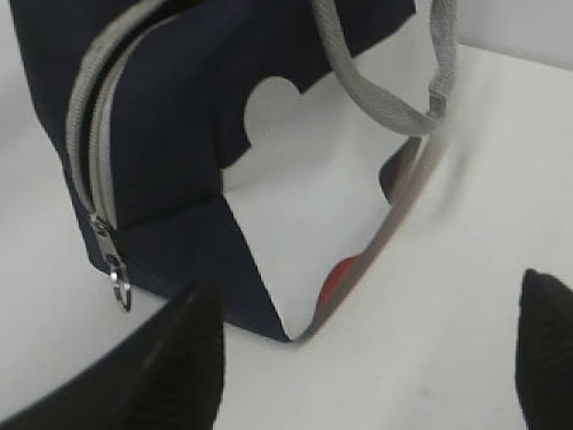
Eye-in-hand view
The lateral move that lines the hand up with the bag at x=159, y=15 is 3.3 in left.
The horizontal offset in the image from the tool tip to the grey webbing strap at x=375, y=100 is 0.3 in right.
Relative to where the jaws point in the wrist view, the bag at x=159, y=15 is 1.2 in up.
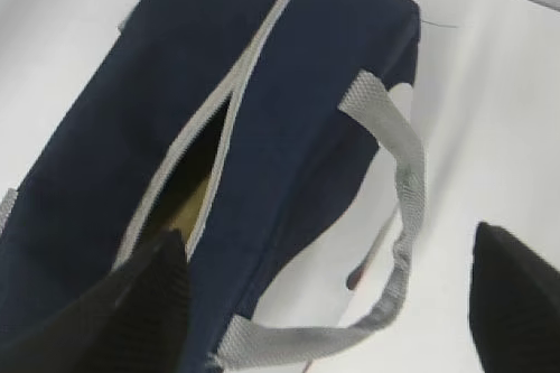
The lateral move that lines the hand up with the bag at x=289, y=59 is 0.5 in left.
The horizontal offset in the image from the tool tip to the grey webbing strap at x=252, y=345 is 1.1 in left.
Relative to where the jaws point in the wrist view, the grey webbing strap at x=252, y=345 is 3.3 in down.
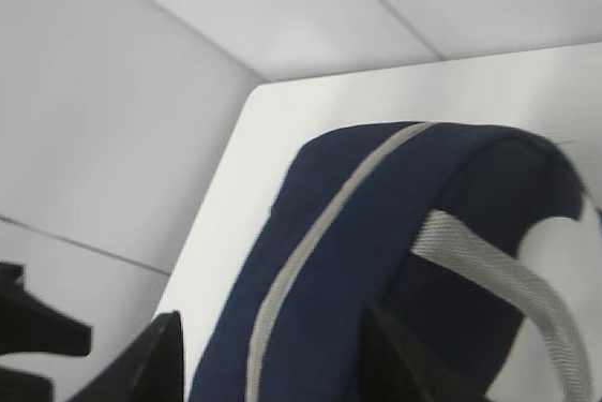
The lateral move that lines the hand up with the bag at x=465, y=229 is 3.4 in right.
